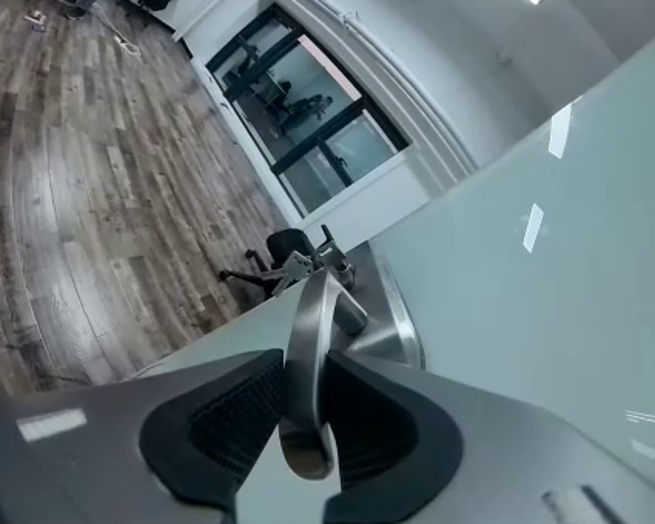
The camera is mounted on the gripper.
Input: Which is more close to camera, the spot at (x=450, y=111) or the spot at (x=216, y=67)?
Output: The spot at (x=450, y=111)
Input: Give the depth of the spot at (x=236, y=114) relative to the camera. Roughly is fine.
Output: Roughly 9 feet
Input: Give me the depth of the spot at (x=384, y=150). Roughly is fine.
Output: Roughly 8 feet
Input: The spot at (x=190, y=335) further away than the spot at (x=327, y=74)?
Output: No
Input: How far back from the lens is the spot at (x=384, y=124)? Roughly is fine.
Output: Roughly 8 feet
